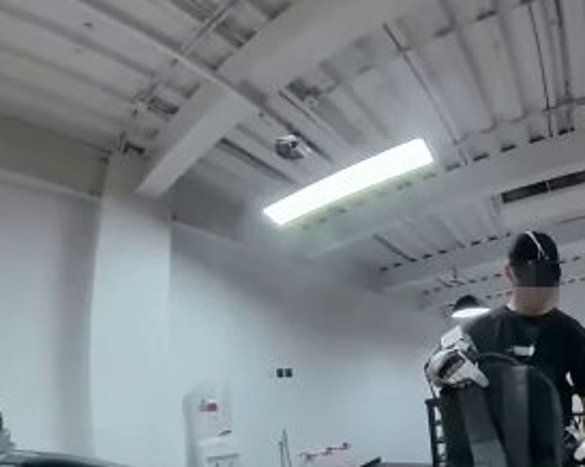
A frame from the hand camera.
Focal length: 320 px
Could you estimate how far the point at (376, 388) is from the camera in centimeters? Return JSON. -> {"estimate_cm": 391}
How far from the camera would you say the point at (386, 461) is in centimeters? Return JSON. -> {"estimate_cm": 351}
What distance is there between the point at (271, 345) and the point at (436, 153) in centimeters? Return JSON. -> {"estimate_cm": 233}
How far is the point at (281, 193) from where the picture was taken in centimeters? Return JSON. -> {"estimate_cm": 323}
